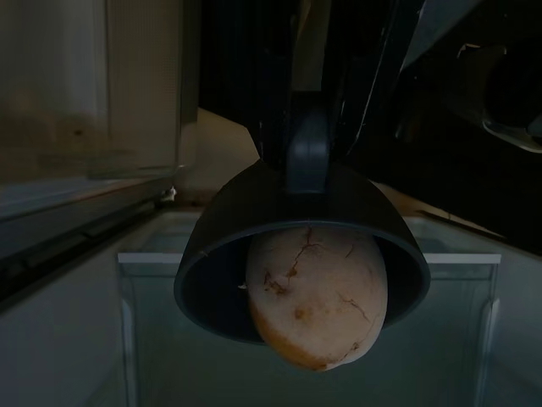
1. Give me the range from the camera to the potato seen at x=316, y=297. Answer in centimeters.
9.5
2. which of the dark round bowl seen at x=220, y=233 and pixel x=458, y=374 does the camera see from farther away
pixel x=458, y=374
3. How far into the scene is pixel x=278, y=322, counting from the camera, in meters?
0.100
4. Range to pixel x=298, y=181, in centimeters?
8.7
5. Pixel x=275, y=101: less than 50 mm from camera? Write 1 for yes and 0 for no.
0
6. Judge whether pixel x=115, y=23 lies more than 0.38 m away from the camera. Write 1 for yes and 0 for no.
0
